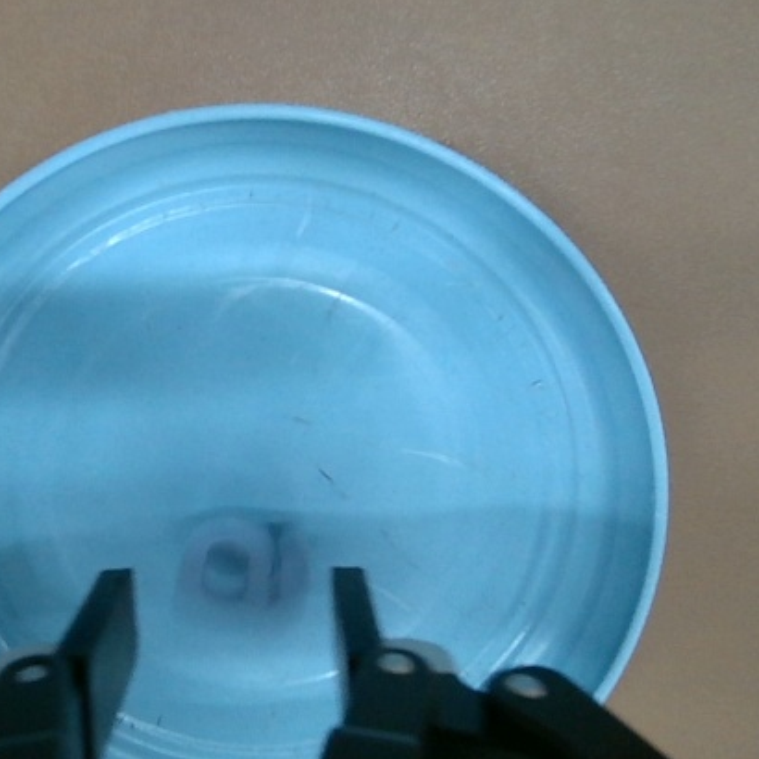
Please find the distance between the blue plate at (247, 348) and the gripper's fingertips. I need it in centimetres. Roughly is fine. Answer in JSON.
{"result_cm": 6}
